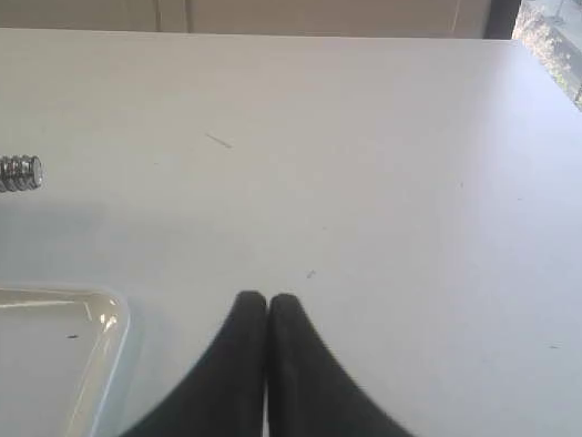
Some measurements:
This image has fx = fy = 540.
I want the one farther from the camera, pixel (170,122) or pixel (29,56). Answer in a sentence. Pixel (29,56), it's more distant.
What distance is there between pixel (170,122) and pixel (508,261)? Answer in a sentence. It's about 28.5 centimeters.
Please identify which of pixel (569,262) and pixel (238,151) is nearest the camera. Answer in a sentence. That's pixel (569,262).
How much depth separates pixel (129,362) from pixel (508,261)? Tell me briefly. Estimated 5.3 centimeters.
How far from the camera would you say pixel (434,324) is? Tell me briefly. Around 28.3 centimeters.
